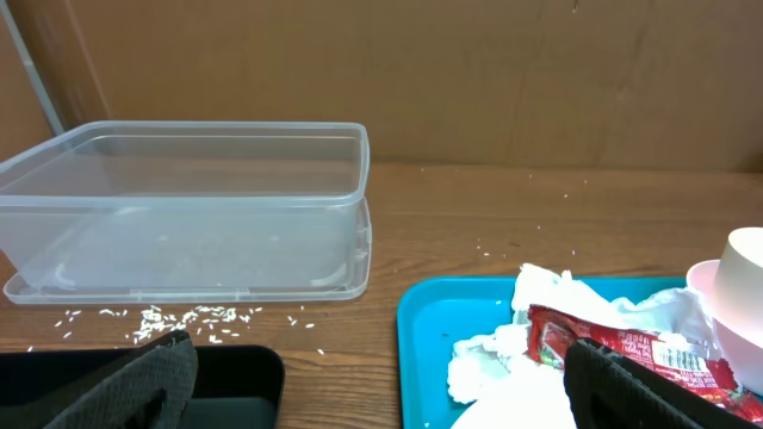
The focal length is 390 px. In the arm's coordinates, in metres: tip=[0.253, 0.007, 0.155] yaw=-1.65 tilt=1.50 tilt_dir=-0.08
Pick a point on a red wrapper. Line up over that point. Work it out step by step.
Red wrapper: pixel (703, 375)
Spot straight below the gripper: below the picture
Offset right in the picture ≈ 0.221 m
Offset up in the picture ≈ 0.106 m
Picture right, in the arm's axes = (cos(yaw), sin(yaw)) = (cos(-1.65), sin(-1.65)) = (-0.079, -0.997)
Picture up, in the arm's axes = (-sin(yaw), cos(yaw)) = (0.997, -0.079)
Move = offset right * picture right + offset up * picture up = 0.221 * (-0.079, -0.997) + 0.106 * (0.997, -0.079) = (0.088, -0.229) m
Goal = tip + move = (0.253, 0.007) + (0.088, -0.229) = (0.341, -0.222) m
Length of the move = sqrt(0.088^2 + (-0.229)^2) = 0.245 m
Lined up already (within 0.02 m)? 0.245 >= 0.02, so no
